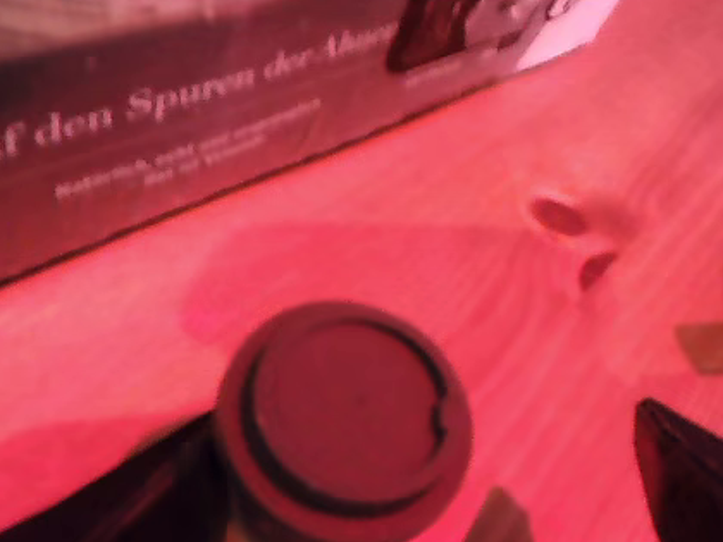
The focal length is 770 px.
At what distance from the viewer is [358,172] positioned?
0.188 metres

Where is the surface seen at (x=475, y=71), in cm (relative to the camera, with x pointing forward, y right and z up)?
(20.4, 3.0, 5.3)

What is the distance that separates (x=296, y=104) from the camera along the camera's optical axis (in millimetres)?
157

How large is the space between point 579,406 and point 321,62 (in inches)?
3.57

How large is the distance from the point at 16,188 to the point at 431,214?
95mm

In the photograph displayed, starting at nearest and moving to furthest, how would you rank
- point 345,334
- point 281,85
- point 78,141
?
1. point 345,334
2. point 78,141
3. point 281,85

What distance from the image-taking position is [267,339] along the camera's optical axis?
0.332ft

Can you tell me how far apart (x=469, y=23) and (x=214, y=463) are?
0.117 metres

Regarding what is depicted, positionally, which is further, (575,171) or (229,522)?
(575,171)

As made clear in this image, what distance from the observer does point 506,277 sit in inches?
7.19

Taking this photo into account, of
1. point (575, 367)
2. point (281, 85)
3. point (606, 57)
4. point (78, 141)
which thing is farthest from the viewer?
point (606, 57)

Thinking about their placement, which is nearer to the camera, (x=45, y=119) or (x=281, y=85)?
(x=45, y=119)

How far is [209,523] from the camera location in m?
0.119

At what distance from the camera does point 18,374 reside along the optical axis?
0.447 feet

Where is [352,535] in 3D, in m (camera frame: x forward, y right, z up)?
(0.091, -0.001, -0.031)

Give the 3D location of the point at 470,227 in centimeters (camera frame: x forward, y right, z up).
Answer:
(18.9, 2.7, 1.1)

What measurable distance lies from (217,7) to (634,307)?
12.3 centimetres

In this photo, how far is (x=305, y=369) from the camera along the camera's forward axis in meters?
0.099

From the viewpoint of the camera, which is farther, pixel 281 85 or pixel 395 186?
pixel 395 186

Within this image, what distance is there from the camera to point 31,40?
0.382ft

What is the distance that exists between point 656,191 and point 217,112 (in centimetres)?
13.5

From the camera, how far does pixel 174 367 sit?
5.72 inches
